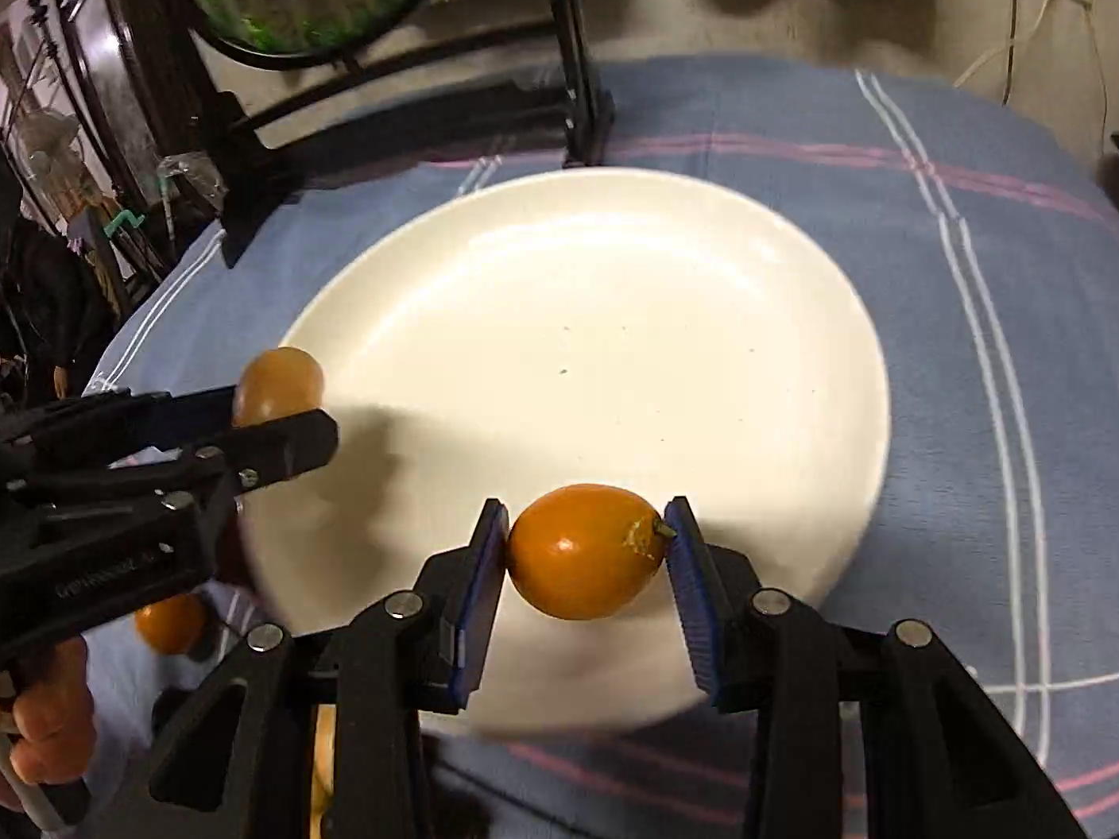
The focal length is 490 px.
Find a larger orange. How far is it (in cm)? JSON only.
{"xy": [585, 548], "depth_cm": 10.2}
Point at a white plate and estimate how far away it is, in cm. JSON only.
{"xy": [646, 333], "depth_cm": 20.4}
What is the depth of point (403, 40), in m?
0.82
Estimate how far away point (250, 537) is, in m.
0.14
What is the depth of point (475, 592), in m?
0.08
